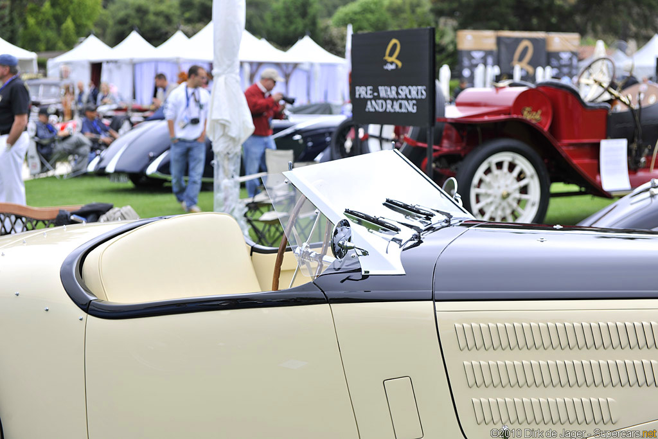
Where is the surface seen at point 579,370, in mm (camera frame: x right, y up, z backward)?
(729, -440, -1834)

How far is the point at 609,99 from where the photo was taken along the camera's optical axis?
8133mm

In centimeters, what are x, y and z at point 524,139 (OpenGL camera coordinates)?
(216, 88, -694)

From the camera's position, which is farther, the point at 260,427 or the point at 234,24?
the point at 234,24

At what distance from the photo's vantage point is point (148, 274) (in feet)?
8.34

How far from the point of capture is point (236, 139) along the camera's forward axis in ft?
21.2

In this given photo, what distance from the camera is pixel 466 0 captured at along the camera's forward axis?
43281 mm

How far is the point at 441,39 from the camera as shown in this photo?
47.3m

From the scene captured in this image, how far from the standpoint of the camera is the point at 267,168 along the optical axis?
281 inches

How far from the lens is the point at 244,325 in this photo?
196 cm

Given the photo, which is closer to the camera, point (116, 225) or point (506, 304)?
point (506, 304)

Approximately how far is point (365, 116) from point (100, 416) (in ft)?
15.2

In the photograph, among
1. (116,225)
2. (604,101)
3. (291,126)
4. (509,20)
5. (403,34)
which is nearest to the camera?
(116,225)

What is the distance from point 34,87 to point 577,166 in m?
20.5

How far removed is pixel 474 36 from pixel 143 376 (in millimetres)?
26312

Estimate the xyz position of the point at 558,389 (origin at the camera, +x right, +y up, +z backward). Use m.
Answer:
(0.67, -0.50, -1.84)

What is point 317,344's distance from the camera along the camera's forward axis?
1.91m

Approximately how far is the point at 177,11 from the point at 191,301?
6710cm

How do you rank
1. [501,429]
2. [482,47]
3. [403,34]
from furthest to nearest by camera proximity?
1. [482,47]
2. [403,34]
3. [501,429]

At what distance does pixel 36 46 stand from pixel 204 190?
5802 centimetres

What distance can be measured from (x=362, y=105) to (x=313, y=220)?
4.17 metres

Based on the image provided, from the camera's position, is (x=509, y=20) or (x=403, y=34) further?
(x=509, y=20)

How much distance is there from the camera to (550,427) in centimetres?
183
